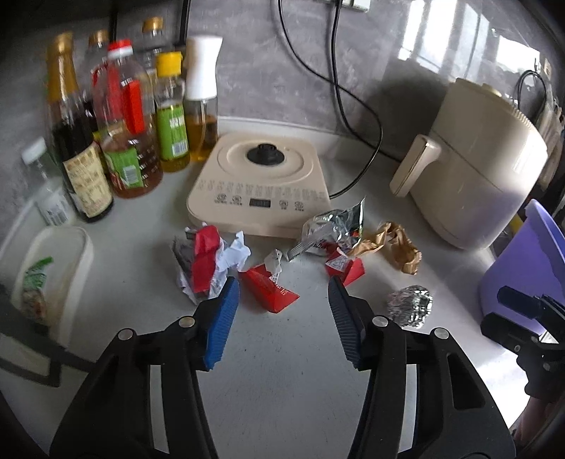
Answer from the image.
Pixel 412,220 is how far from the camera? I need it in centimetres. The camera is 31.6 cm from pixel 412,220.
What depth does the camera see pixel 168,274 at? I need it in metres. About 0.194 m.
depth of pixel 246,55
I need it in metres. Roughly 0.274 m from the viewpoint.
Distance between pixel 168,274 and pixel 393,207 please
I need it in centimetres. It comes to 34.1 cm.
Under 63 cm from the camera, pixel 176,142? yes
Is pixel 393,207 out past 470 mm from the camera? no
